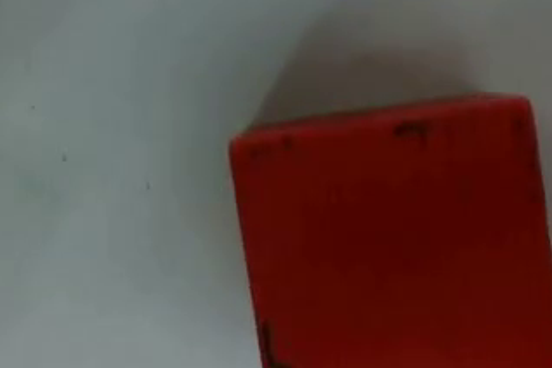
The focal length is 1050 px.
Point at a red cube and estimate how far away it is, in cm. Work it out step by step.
Location: (403, 262)
Opposite edges: (251, 286), (551, 247)
Size in the image = sqrt((551 - 251)^2 + (286 - 247)^2) = 303 px
Actual size: about 4.8 cm
Depth = focal length * actual size / size in the image = 1050 * 4.8 / 303 = 16.6 cm
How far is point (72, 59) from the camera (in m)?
0.220
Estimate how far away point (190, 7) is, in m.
0.217
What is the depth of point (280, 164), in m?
0.171
